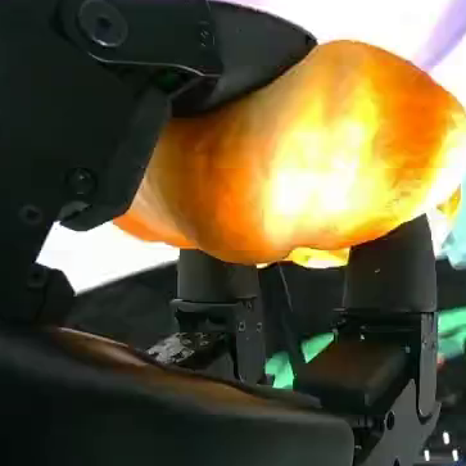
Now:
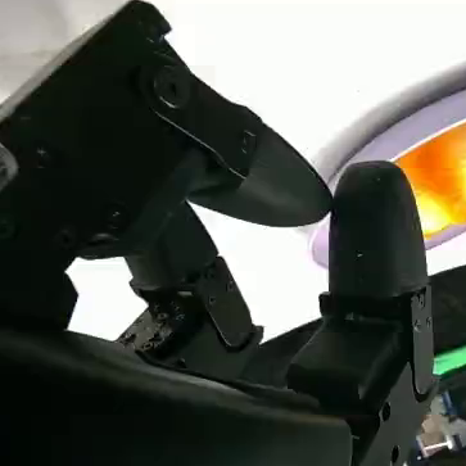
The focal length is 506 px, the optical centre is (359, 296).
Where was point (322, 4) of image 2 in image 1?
out of view
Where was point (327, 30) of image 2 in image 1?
out of view
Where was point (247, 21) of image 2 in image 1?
out of view
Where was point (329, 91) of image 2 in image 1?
out of view
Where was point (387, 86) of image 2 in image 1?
out of view
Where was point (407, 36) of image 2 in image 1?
out of view
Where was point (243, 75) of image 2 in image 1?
out of view
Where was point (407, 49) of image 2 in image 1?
out of view
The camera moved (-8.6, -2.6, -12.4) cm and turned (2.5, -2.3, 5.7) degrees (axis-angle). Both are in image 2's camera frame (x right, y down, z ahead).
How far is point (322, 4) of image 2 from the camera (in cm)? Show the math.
In image 1: out of view, so can't triangulate
Estimated depth ≈ 17.4 cm
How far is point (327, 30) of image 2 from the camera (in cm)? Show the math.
In image 1: out of view, so can't triangulate
Estimated depth ≈ 18.5 cm
